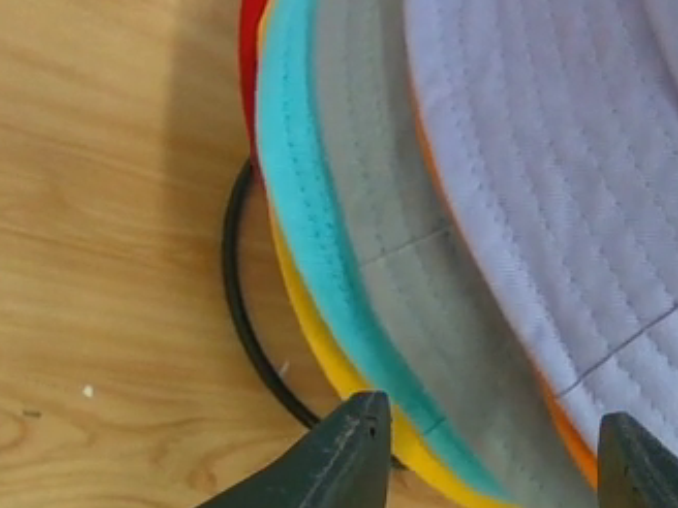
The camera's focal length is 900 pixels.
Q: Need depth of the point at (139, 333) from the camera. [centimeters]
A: The depth is 29cm.
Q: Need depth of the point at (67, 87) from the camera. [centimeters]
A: The depth is 30cm.
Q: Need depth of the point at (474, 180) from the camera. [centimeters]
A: The depth is 16cm.
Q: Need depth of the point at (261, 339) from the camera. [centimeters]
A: The depth is 31cm.
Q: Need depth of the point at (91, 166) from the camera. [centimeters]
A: The depth is 30cm.
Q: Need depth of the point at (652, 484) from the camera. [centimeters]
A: The depth is 10cm.
